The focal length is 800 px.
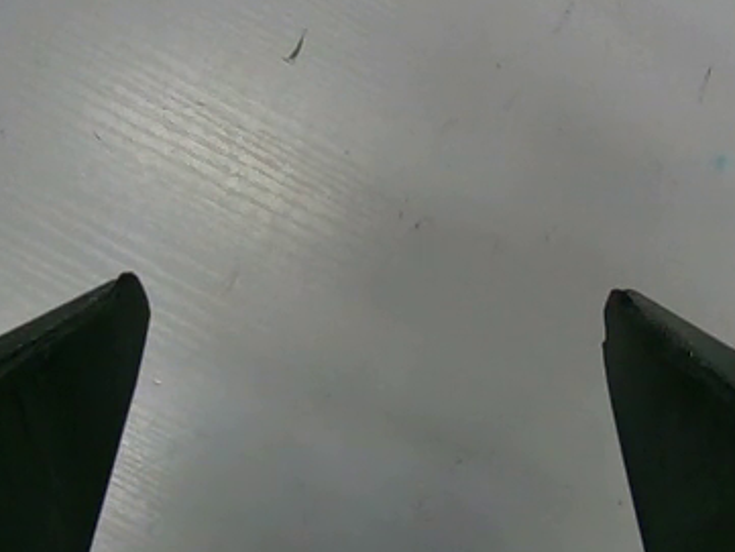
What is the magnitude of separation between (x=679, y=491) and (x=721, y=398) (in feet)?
0.071

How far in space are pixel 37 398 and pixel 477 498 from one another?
21.6 centimetres

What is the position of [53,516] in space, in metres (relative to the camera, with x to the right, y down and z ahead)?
(-0.044, 0.034, 0.117)

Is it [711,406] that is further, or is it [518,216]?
[518,216]

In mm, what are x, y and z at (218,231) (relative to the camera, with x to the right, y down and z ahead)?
(-53, -16, 287)

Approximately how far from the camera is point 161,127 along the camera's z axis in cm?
28.4

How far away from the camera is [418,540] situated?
0.295 metres

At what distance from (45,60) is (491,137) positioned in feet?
0.537

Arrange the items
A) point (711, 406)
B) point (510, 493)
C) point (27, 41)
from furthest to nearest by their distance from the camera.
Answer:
point (510, 493) → point (27, 41) → point (711, 406)

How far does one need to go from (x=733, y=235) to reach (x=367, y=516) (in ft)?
0.590

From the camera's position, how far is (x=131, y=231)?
0.929 feet

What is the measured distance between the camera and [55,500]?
0.118 metres

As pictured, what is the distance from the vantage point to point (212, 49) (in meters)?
0.287

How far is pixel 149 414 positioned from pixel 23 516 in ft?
0.584

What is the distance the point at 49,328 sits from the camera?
118mm

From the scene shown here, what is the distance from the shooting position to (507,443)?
30.0cm

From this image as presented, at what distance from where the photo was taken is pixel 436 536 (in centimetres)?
29.6

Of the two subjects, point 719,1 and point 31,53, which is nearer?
point 31,53

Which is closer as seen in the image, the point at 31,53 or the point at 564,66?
the point at 31,53

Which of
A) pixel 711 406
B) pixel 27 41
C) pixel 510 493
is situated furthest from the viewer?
pixel 510 493

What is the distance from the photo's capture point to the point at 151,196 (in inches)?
11.18

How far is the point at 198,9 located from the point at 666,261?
0.203 meters

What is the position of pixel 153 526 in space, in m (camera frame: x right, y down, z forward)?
(-0.073, 0.085, 0.284)
